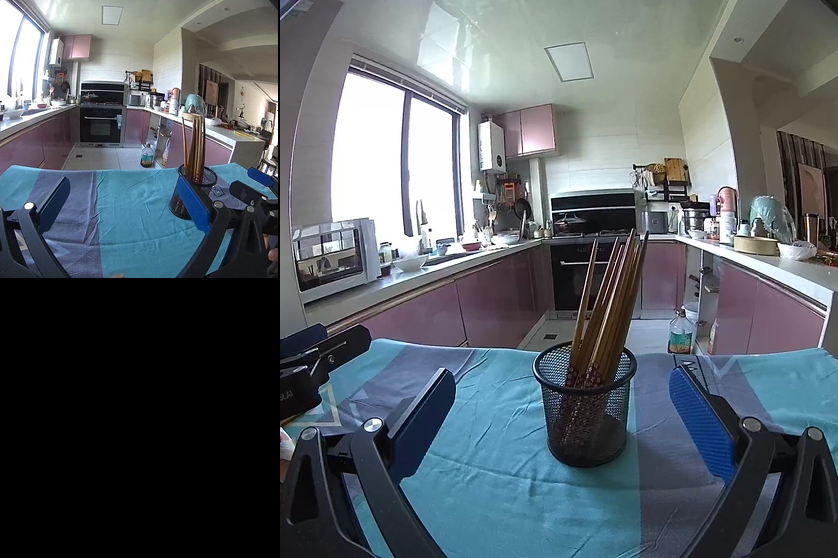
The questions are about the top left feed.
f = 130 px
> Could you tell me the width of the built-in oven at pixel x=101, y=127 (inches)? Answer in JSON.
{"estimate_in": 31.9}
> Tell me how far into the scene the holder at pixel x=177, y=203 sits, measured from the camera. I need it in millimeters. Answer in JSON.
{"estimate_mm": 233}
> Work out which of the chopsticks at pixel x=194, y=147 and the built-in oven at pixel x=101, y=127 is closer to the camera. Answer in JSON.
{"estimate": "chopsticks"}
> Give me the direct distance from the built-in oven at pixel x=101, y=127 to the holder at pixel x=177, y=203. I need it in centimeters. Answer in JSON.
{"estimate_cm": 218.8}
